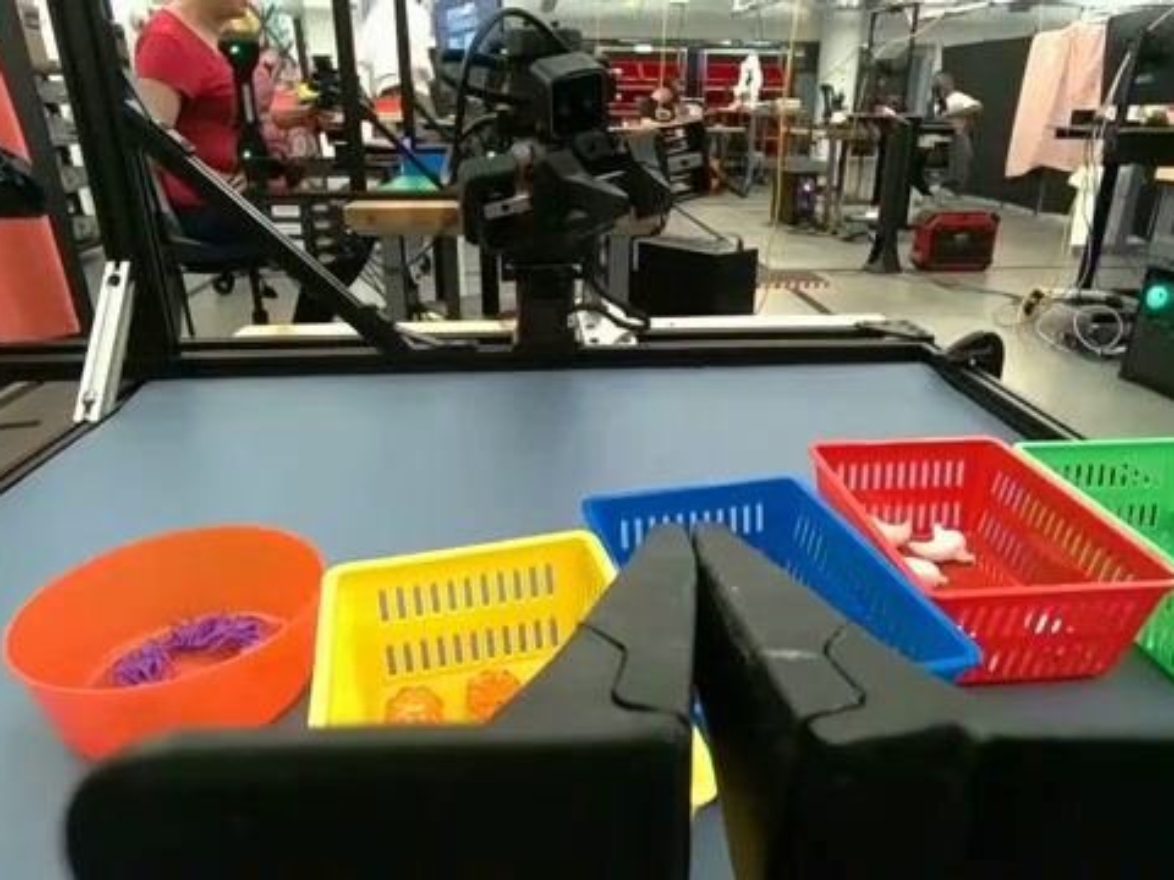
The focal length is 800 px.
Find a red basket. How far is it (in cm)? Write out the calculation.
Pixel: (1065, 541)
Endpoints: (850, 442), (1114, 664)
Apparent size = √((1114 − 850)² + (664 − 442)²) = 345 px
True size ≈ 16.3 cm
Depth = focal length × true size / apparent size = 800 × 16.3 / 345 = 37.8 cm
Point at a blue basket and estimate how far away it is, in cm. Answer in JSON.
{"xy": [771, 512], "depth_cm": 39.7}
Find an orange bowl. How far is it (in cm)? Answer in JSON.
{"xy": [228, 570], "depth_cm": 37.8}
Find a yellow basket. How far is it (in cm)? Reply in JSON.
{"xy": [441, 614], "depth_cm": 33.2}
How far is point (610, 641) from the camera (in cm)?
7.2
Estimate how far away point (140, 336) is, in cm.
73.2
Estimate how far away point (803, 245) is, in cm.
426.5
